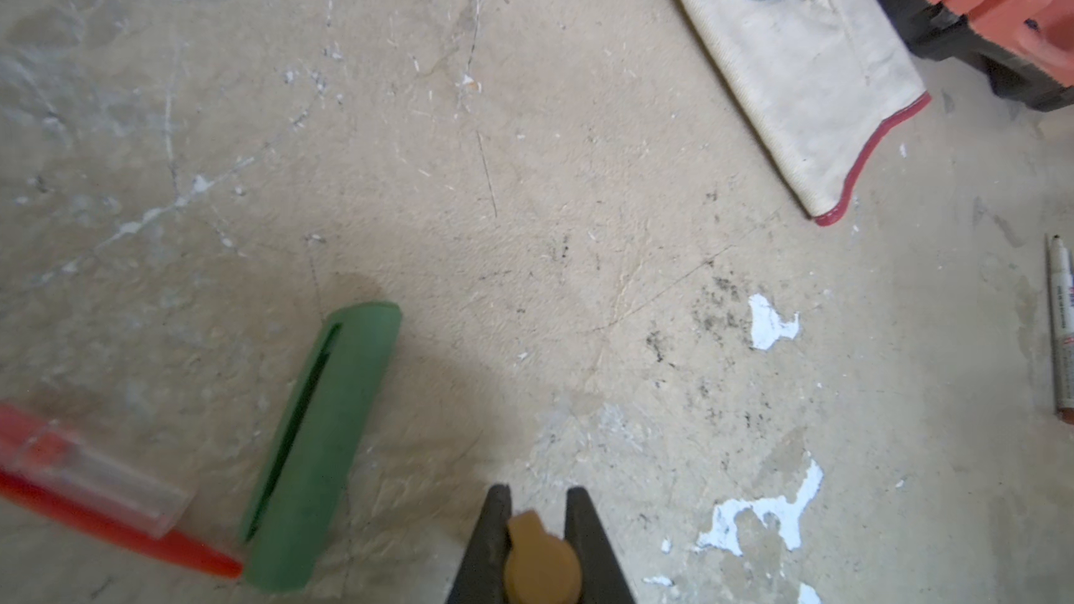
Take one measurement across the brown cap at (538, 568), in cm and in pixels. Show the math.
True span ≈ 1.3 cm
Edges: (504, 565), (582, 572)
Apparent span = √((582 − 504)² + (572 − 565)²) = 78 px
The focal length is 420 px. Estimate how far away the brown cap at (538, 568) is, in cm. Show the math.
Distance = focal length × true span / apparent span = 420 × 1.3 / 78 = 7.0 cm
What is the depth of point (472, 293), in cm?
12.0
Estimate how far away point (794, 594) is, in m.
0.151
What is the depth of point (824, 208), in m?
0.179
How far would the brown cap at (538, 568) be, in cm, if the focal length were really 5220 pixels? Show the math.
Distance = focal length × true span / apparent span = 5220 × 1.3 / 78 = 87.0 cm
